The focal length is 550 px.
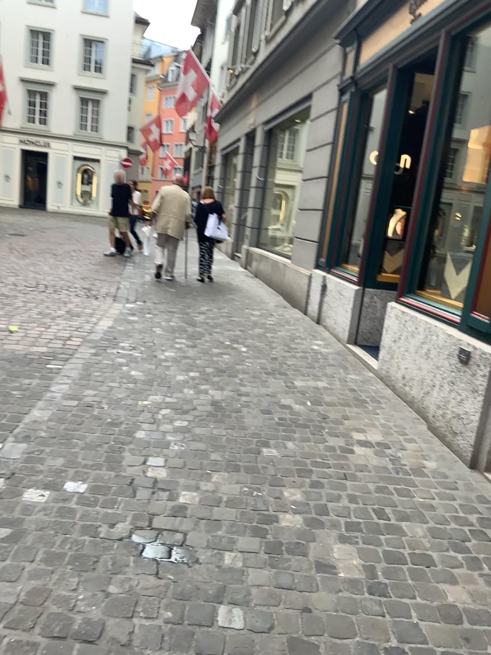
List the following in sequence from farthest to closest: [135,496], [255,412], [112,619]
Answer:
1. [255,412]
2. [135,496]
3. [112,619]

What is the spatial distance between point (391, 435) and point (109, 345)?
2.46 m

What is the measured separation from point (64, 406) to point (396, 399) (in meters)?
2.41

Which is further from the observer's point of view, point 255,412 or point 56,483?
point 255,412

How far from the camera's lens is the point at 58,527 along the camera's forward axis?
2.17 meters

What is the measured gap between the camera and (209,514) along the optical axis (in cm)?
239

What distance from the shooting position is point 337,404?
3.93m

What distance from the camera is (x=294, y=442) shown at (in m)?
3.22

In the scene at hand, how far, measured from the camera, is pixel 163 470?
2723 mm

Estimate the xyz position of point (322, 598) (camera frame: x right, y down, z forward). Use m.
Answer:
(0.28, 0.99, 1.94)

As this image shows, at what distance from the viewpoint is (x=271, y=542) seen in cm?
223

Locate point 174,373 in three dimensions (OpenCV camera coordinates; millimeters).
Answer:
(-544, 410, 4211)

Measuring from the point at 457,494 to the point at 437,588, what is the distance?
820 mm

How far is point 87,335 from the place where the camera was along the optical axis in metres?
4.86

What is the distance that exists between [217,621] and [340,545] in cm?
68

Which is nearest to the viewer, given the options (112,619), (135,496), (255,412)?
(112,619)

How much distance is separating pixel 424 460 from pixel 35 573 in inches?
84.3

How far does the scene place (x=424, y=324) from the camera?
3.86 metres

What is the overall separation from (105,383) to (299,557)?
2086mm

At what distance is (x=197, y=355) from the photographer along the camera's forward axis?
15.5 feet

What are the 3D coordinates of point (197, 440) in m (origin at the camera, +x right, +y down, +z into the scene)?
(-0.27, 0.68, 3.12)

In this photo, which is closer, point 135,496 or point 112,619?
point 112,619
